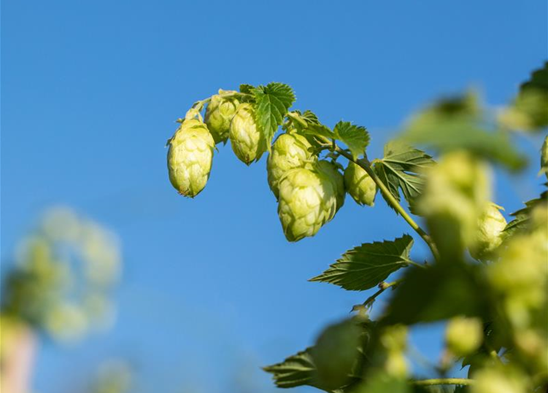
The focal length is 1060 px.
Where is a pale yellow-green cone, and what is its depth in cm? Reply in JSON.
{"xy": [455, 200], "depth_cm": 42.0}
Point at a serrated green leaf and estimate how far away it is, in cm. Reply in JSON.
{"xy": [461, 134], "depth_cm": 41.4}
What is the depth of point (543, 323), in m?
0.443
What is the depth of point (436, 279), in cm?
43.6
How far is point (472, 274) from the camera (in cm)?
43.5
